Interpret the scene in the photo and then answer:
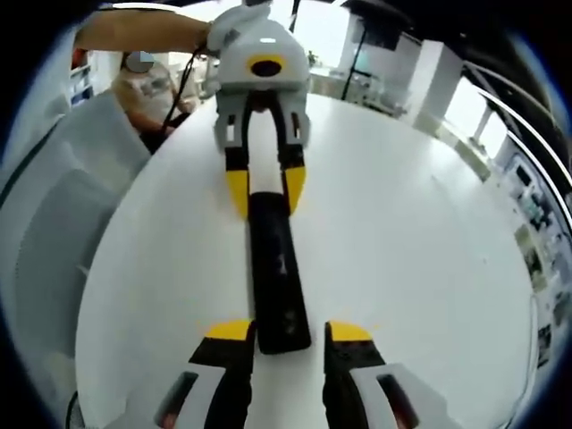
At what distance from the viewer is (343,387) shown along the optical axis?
0.158 ft

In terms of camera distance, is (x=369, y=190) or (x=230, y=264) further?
(x=369, y=190)

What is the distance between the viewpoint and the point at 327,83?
1598 mm

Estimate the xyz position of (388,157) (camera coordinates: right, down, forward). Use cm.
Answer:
(21.4, -15.2, 34.0)

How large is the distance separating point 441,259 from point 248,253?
258mm

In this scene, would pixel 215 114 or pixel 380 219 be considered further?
pixel 215 114

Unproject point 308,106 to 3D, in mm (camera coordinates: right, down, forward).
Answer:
(61, -352, 459)

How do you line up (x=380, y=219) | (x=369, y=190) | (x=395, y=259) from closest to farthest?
(x=395, y=259)
(x=380, y=219)
(x=369, y=190)

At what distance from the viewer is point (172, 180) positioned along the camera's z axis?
0.705 ft

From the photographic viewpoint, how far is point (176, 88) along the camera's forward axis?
0.826 metres

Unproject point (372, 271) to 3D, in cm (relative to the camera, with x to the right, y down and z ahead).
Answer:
(8.7, 4.3, 17.7)

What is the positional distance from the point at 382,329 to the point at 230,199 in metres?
0.208

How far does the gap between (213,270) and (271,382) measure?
0.106 metres

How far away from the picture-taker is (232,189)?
170 mm

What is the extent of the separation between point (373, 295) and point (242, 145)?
189 mm

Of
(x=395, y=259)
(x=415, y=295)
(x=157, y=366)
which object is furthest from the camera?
(x=395, y=259)

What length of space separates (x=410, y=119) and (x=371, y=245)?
136.31 inches

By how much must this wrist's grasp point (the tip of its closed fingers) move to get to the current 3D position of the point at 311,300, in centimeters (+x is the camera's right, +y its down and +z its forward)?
(0.9, 0.6, 2.5)

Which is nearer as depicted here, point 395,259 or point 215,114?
point 395,259

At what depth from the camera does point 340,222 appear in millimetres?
209

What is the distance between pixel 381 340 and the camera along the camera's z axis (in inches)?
5.29

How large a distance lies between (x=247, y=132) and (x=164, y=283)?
16.3 centimetres

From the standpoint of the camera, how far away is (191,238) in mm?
170

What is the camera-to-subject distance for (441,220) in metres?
0.252

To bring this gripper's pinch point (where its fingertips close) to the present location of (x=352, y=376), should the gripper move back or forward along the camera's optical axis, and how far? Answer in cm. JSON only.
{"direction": "back", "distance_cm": 7.8}

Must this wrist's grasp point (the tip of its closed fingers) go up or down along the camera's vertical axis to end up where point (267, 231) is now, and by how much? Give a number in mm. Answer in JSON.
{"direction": "up", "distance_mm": 53}

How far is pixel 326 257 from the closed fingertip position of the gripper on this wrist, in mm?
64
